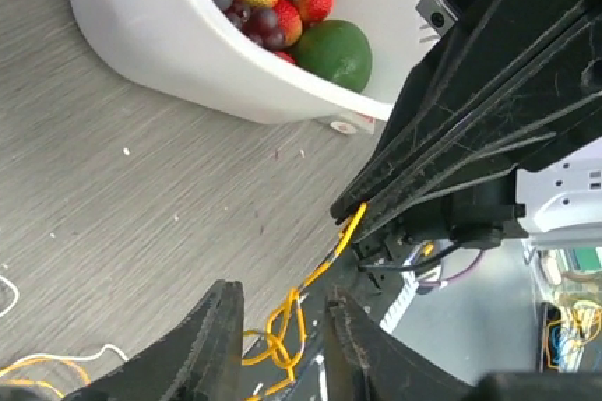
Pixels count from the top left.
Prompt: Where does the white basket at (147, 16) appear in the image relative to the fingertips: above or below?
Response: above

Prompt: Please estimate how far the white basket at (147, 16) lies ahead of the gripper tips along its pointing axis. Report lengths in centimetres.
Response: 20.3

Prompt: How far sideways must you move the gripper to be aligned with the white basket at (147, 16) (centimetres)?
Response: left by 7.7

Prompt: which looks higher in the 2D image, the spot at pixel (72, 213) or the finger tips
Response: the spot at pixel (72, 213)

